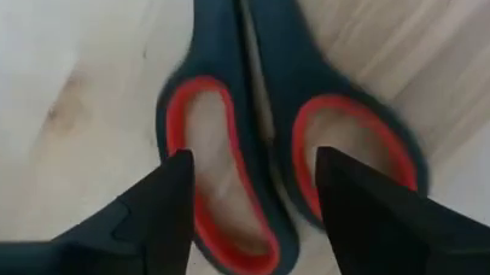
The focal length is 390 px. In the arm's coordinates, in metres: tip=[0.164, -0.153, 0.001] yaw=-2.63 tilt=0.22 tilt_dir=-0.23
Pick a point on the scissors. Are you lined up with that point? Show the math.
Scissors: pixel (244, 118)
Where the gripper would land: (257, 153)
Error right in the image ≈ -0.004 m
Error up in the image ≈ 0.010 m
Image right, in the arm's axes = (cos(yaw), sin(yaw)) = (cos(-2.63), sin(-2.63)) = (-0.872, -0.490)
Image up, in the arm's axes = (-sin(yaw), cos(yaw)) = (0.490, -0.872)
Move = error right × image right + error up × image up = -0.004 × (-0.872, -0.490) + 0.010 × (0.490, -0.872) = (0.008, -0.007) m
New position = tip + move = (0.164, -0.153) + (0.008, -0.007) = (0.172, -0.160) m
Length of the move = √(0.008² + (-0.007)²) = 0.011 m
Lined up (within 0.02 m)? 0.011 < 0.02, so yes
